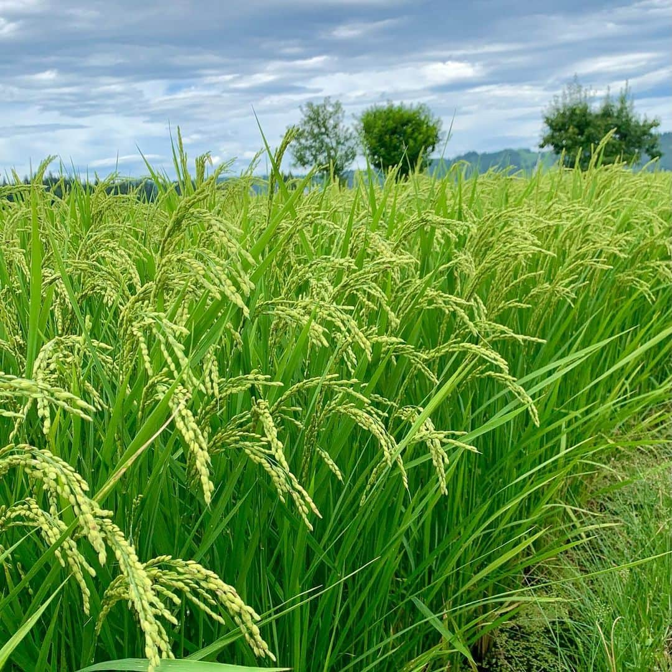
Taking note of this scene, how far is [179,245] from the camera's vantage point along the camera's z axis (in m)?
2.30

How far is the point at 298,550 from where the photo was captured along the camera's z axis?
144cm

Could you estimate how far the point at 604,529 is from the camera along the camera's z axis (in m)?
3.01

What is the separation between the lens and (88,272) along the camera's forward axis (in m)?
1.66

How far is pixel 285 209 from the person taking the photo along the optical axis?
1322 millimetres

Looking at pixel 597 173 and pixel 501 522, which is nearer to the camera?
pixel 501 522

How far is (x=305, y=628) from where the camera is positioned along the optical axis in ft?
4.96

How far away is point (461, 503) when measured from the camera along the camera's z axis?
2125 mm

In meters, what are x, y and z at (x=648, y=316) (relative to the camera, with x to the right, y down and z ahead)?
(1.94, -0.12, 4.15)

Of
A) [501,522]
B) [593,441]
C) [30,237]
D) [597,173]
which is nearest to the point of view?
[501,522]

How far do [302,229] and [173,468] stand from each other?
74 centimetres

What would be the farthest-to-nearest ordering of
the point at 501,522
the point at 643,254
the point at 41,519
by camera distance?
the point at 643,254 > the point at 501,522 > the point at 41,519

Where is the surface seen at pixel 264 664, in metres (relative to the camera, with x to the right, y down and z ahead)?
(-0.16, 0.74, 1.50)

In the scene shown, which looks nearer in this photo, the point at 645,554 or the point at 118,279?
the point at 118,279

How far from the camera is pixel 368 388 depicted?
5.54 feet

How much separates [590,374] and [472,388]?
113cm

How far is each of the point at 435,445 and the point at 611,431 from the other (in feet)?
8.27

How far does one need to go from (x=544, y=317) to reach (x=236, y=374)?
150cm

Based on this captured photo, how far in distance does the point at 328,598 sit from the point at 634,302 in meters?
3.16

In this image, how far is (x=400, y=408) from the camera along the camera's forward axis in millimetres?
1694

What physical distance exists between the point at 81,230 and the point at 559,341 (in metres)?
2.13

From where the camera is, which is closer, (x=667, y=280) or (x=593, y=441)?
(x=593, y=441)

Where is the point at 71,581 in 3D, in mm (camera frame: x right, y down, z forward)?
(-491, 456, 1244)
